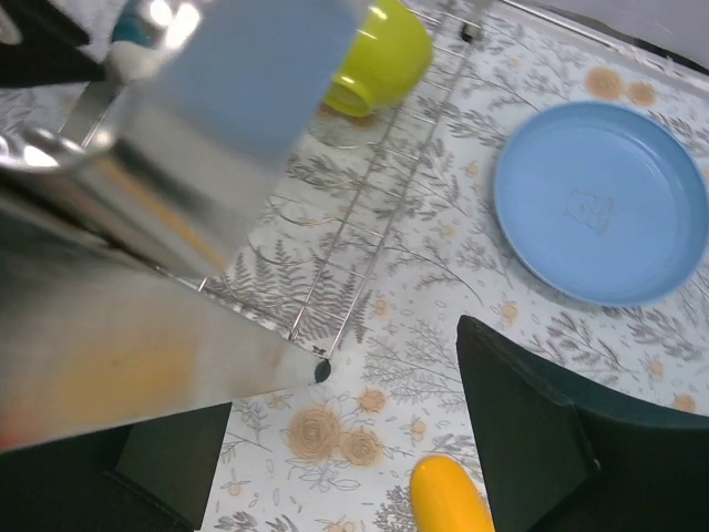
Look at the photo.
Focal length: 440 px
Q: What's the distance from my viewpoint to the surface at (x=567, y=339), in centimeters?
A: 38.8
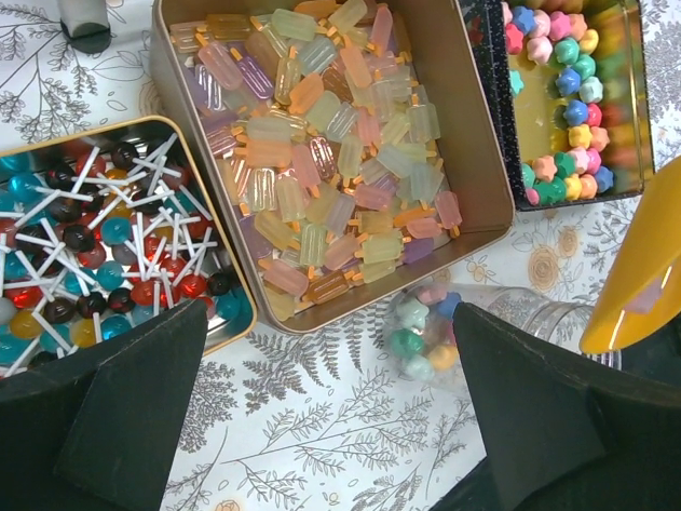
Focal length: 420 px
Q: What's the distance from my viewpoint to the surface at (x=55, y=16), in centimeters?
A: 21.9
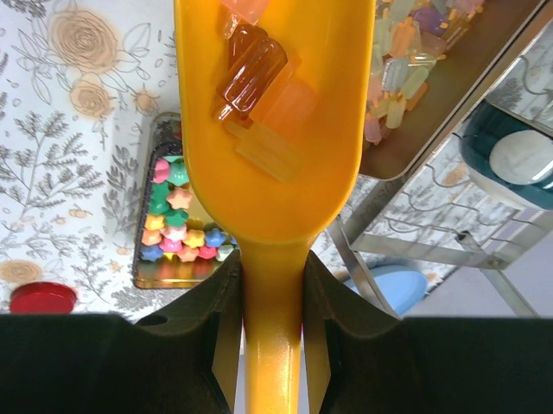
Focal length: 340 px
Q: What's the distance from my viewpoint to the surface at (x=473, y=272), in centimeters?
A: 63.2
